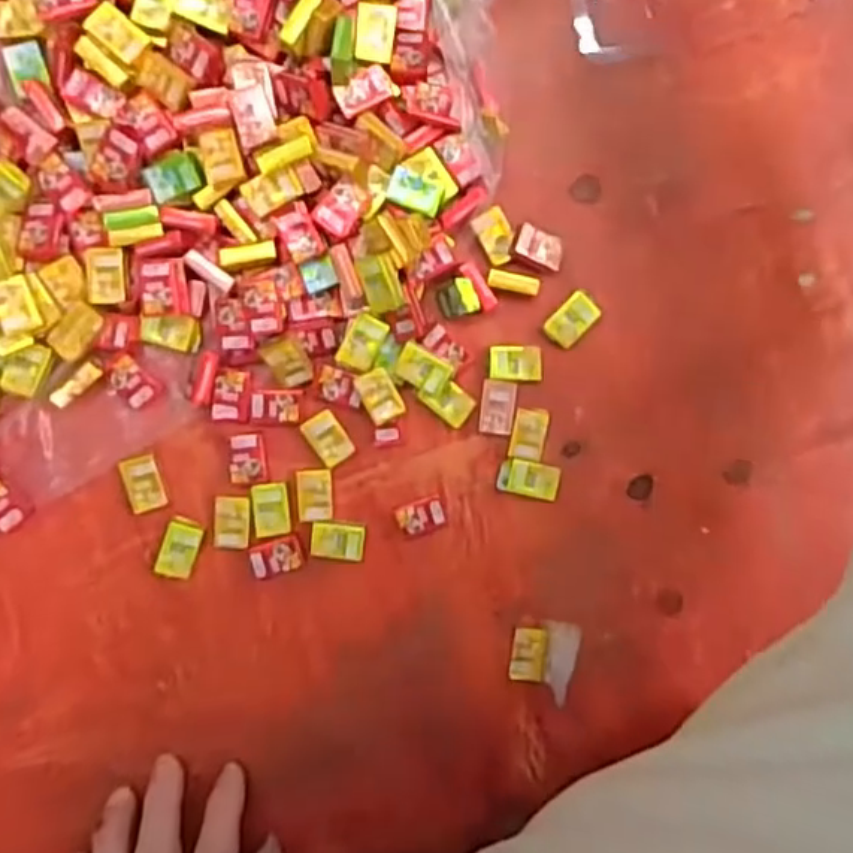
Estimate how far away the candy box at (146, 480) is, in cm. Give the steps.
Edges: (134, 456), (152, 511)
Real size ~ 2.8 cm
Size in pixels = sqrt((152 - 134)**2 + (511 - 456)**2) = 58 px
Focal length ~ 840 px
Distance from the camera = focal length * real size / size in pixels = 840 * 2.8 / 58 = 40.6 cm
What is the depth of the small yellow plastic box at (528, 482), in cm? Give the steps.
Edges: (498, 472), (559, 486)
Real size ~ 3.2 cm
Size in pixels = sqrt((559 - 498)**2 + (486 - 472)**2) = 63 px
Distance from the camera = focal length * real size / size in pixels = 840 * 3.2 / 63 = 42.7 cm
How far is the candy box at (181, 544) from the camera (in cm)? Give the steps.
Edges: (188, 518), (166, 578)
Real size ~ 3.1 cm
Size in pixels = sqrt((188 - 166)**2 + (578 - 518)**2) = 64 px
Distance from the camera = focal length * real size / size in pixels = 840 * 3.1 / 64 = 40.7 cm
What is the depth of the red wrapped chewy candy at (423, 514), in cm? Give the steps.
Edges: (396, 524), (445, 509)
Real size ~ 2.6 cm
Size in pixels = sqrt((445 - 396)**2 + (524 - 509)**2) = 51 px
Distance from the camera = focal length * real size / size in pixels = 840 * 2.6 / 51 = 42.8 cm
